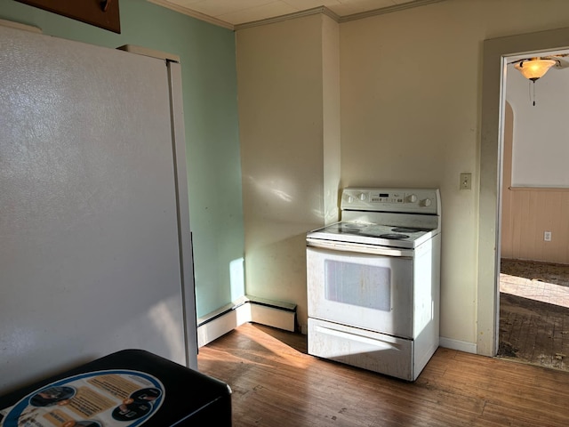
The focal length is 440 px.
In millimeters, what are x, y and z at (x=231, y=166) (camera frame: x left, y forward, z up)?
(394, 3301, 347)

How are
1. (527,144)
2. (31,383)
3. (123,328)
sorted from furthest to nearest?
(527,144), (123,328), (31,383)

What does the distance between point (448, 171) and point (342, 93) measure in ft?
3.02

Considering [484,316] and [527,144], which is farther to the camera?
[527,144]

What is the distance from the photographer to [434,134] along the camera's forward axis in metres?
2.85

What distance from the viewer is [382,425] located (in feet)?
7.17

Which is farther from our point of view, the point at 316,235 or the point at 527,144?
the point at 527,144

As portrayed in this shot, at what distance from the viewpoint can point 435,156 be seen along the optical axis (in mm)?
2865

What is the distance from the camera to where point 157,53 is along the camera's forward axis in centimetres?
110

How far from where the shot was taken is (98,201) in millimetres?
974

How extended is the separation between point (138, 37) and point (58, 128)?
191cm

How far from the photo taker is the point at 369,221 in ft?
10.1

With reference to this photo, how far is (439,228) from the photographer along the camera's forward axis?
2.87m

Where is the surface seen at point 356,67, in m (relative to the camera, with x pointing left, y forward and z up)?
(-0.50, 3.07, 1.01)

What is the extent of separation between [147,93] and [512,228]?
5032mm

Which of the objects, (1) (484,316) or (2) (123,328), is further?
(1) (484,316)

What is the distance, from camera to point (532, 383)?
251cm

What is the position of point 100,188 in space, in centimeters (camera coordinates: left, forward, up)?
(41, 98, 6)

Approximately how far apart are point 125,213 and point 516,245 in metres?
5.10

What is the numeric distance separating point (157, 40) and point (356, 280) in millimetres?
1865

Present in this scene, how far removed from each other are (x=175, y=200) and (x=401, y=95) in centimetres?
219

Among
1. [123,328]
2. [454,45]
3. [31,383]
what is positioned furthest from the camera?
[454,45]

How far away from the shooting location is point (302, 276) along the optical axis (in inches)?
127
